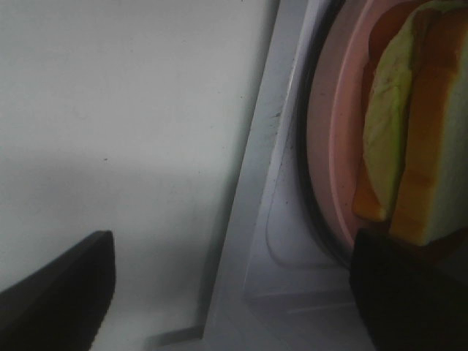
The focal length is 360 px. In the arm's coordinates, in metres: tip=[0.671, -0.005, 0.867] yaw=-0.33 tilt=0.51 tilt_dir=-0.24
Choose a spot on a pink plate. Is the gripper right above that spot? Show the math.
Pink plate: at (333, 115)
Where the gripper would land: (133, 158)
Gap right in the picture ≈ 0.083 m
Gap up in the picture ≈ 0.033 m
Picture right, in the arm's axes = (cos(yaw), sin(yaw)) = (cos(-0.33), sin(-0.33)) = (0.946, -0.324)
Picture up, in the arm's axes = (-sin(yaw), cos(yaw)) = (0.324, 0.946)
Move = gap right * picture right + gap up * picture up = 0.083 * (0.946, -0.324) + 0.033 * (0.324, 0.946) = (0.089, 0.004) m
New position = tip + move = (0.671, -0.005) + (0.089, 0.004) = (0.760, -0.001) m
Length of the move = sqrt(0.089^2 + 0.004^2) = 0.089 m
Lined up (within 0.02 m)? 0.089 >= 0.02, so no
